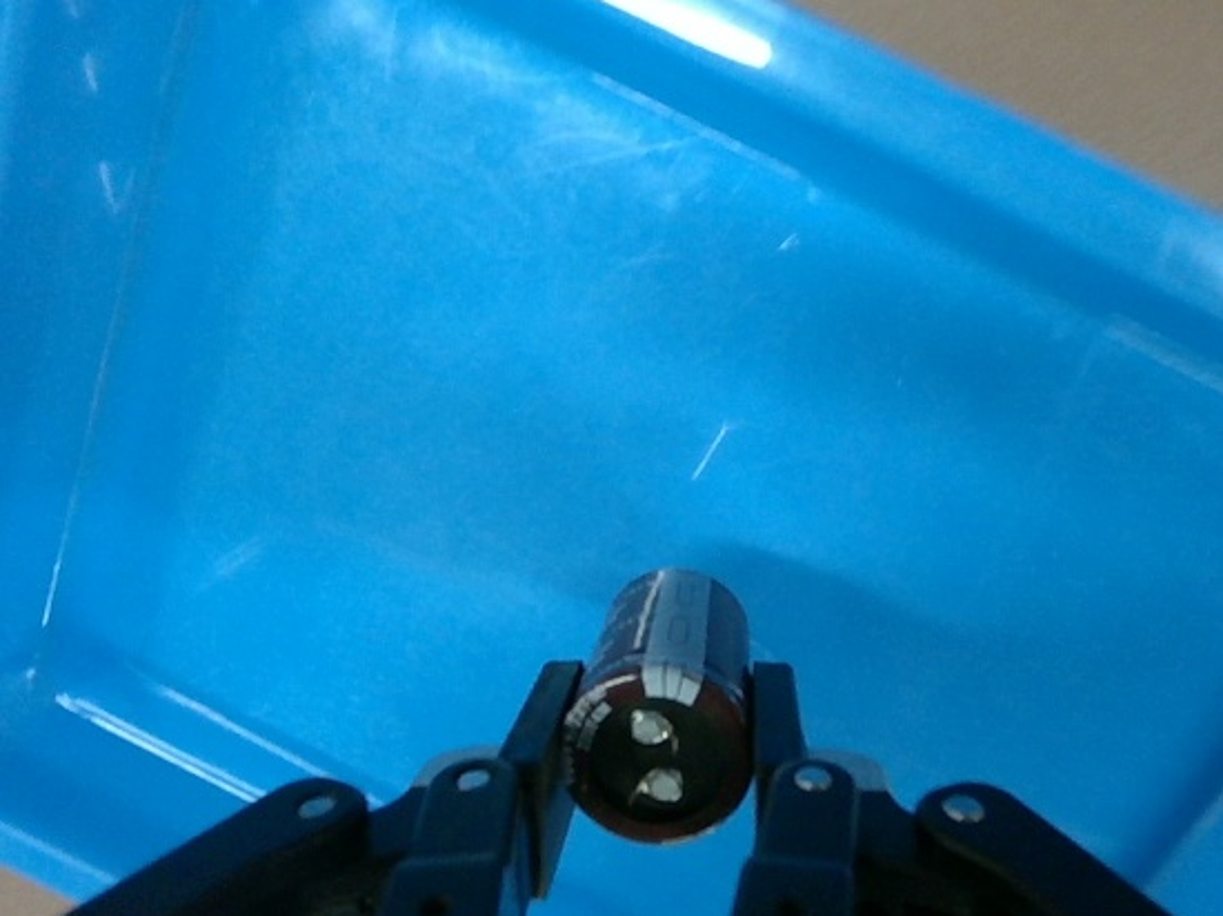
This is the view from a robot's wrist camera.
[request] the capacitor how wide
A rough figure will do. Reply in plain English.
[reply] Around 28 millimeters, I'd say.
